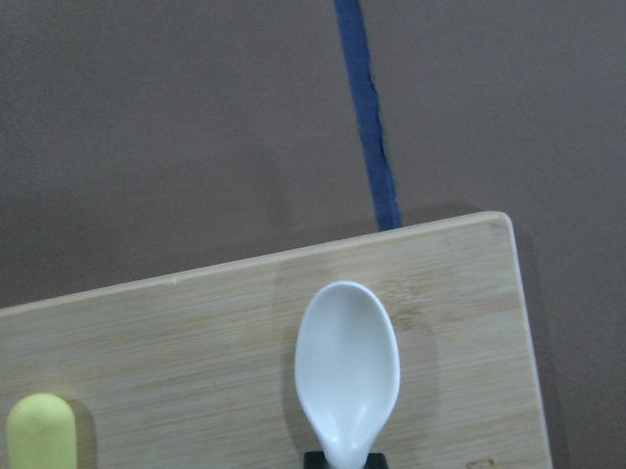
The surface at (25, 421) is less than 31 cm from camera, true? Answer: Yes.
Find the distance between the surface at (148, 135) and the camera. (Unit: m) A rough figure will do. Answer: Its depth is about 0.17 m.
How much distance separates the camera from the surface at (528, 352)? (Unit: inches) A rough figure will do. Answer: Its depth is about 6 in.
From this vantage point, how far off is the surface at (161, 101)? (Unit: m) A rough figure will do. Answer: Maybe 0.17 m.
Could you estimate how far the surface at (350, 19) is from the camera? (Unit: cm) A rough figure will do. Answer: It's about 17 cm away.
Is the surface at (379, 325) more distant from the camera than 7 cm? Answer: Yes.
